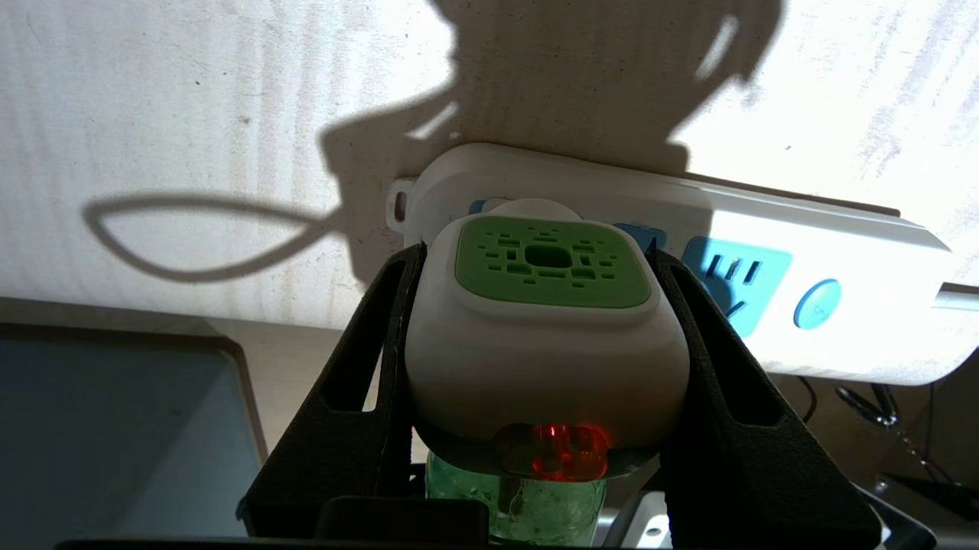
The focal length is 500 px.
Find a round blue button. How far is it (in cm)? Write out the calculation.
Position in the image: (821, 300)
Edge pixels: (799, 327), (837, 280)
Span in pixels = sqrt((837 - 799)^2 + (327 - 280)^2) = 60 px
Real span ≈ 1.9 cm
Distance = focal length * real span / span in pixels = 500 * 1.9 / 60 = 15.8 cm
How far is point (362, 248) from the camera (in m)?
0.186
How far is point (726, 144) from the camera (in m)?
0.155
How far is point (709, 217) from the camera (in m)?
0.148
